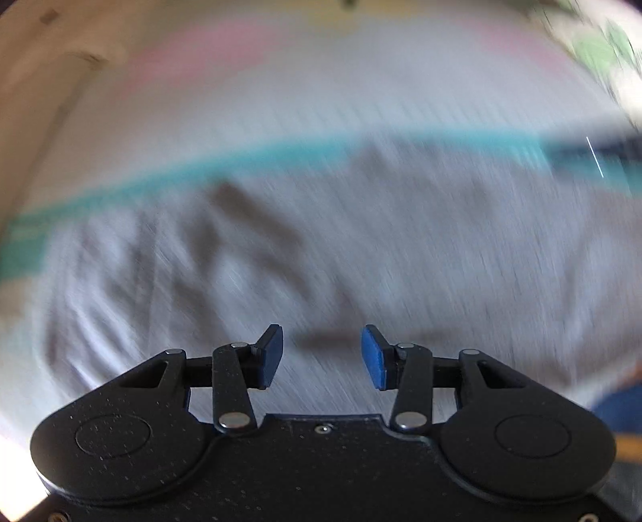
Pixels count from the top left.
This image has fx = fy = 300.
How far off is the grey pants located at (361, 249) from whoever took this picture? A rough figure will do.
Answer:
Close to 23 cm.
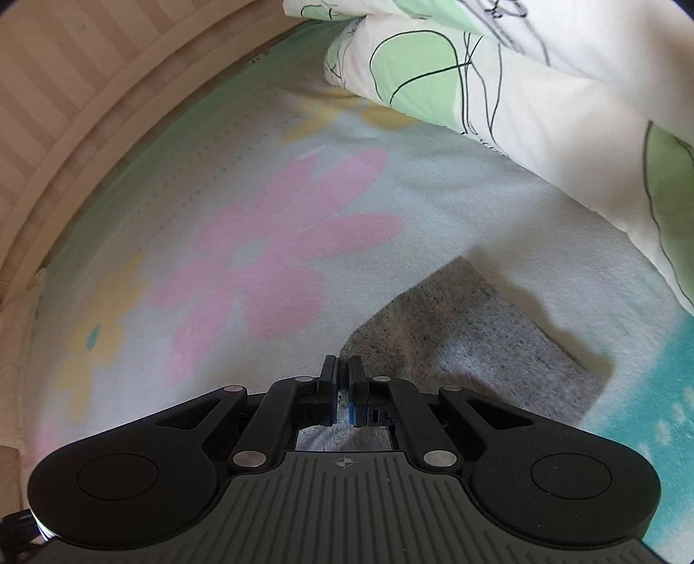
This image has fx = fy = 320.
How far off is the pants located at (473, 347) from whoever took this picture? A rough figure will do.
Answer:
Close to 19 cm.
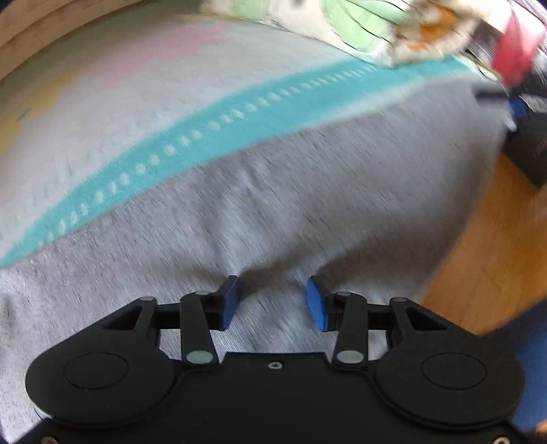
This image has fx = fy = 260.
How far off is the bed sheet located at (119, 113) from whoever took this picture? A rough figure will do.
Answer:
Close to 27 cm.
